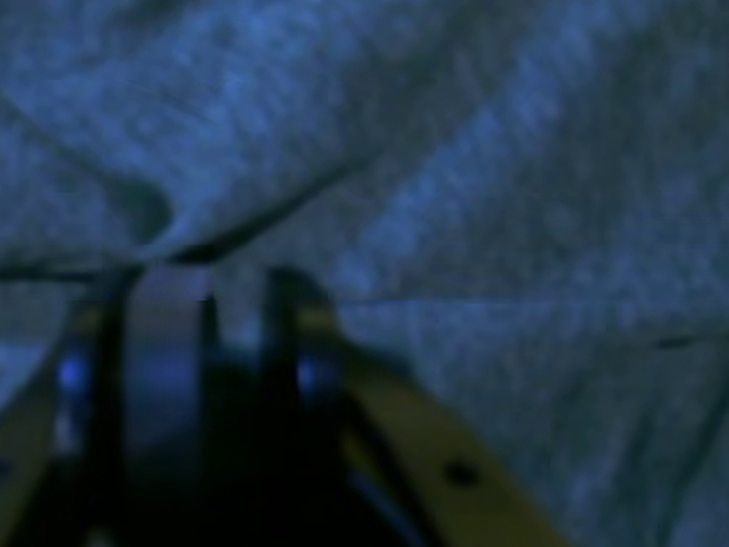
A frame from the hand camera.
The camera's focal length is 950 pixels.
depth check: point 665,379 vs point 407,518, which is farther
(a) point 665,379 (b) point 407,518
Answer: (a)
How far off is point 611,474 from whoever took this picture?
(a) 55.6 cm (b) 13.5 cm (c) 112.7 cm (d) 27.5 cm
Answer: (b)
How long would a straight line from point 407,518 to point 611,474 be?
(a) 22.0 cm (b) 3.4 cm (c) 6.3 cm (d) 11.8 cm
Answer: (c)
How far back from the lens is point 691,476?
(a) 4.4 cm (b) 14.0 cm (c) 24.9 cm (d) 7.9 cm
Answer: (b)
Could you check if point 268,65 is closer to the camera than 20 cm?
(a) Yes (b) No
Answer: (a)
Report the point-to-point distance between point 419,299 and point 268,65.
(a) 1.7 cm (b) 2.4 cm (c) 3.6 cm
Answer: (c)
Point 419,299 is less than 6 cm from camera, true?
(a) No (b) Yes
Answer: (a)
Give me the range from the camera to point 530,136.
(a) 13.2 cm (b) 6.9 cm (c) 3.6 cm (d) 1.9 cm
Answer: (a)
